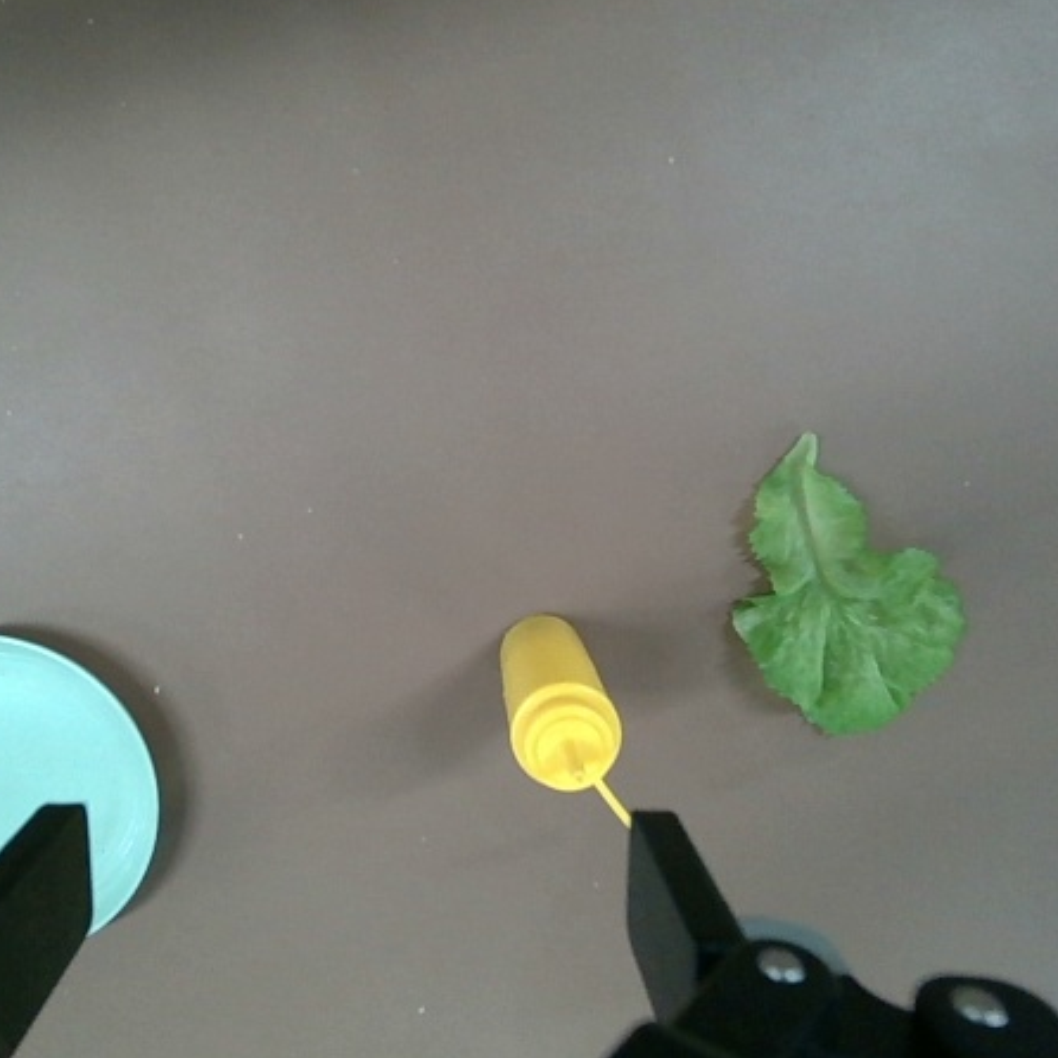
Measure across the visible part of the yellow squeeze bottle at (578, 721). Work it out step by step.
Real size ≈ 4.8 cm
Edges: (508, 732), (618, 715)
Size in the image = √((618 − 508)² + (732 − 715)²) = 111 px
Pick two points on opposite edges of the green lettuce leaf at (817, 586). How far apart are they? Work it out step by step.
Real size ≈ 13.7 cm
Edges: (752, 520), (919, 690)
Size in the image = √((919 − 752)² + (690 − 520)²) = 238 px
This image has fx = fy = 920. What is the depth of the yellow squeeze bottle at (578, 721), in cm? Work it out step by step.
Depth = focal length × real size ÷ size in the image = 920 × 4.8 ÷ 111 = 39.8 cm
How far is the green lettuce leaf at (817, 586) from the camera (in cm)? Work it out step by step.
Depth = focal length × real size ÷ size in the image = 920 × 13.7 ÷ 238 = 53.0 cm
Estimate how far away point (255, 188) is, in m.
0.506
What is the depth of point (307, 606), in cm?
53.3
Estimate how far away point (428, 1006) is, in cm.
56.1
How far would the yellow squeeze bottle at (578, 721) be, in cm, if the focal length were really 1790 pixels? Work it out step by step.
Depth = focal length × real size ÷ size in the image = 1790 × 4.8 ÷ 111 = 77.4 cm
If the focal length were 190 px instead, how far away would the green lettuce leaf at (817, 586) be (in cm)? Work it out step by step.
Depth = focal length × real size ÷ size in the image = 190 × 13.7 ÷ 238 = 10.9 cm
